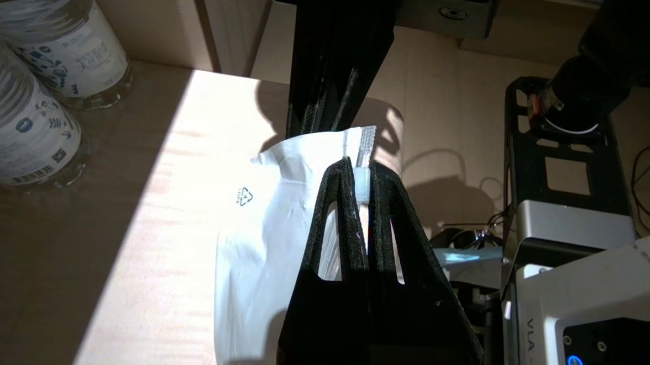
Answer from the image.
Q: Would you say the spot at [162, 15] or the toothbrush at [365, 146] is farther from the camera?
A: The spot at [162, 15]
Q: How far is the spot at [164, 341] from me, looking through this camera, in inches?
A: 9.4 in
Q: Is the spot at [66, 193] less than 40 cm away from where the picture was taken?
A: Yes
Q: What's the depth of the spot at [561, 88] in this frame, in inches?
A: 18.5 in
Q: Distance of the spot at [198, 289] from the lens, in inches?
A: 10.0 in
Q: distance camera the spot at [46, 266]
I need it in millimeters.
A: 254 mm
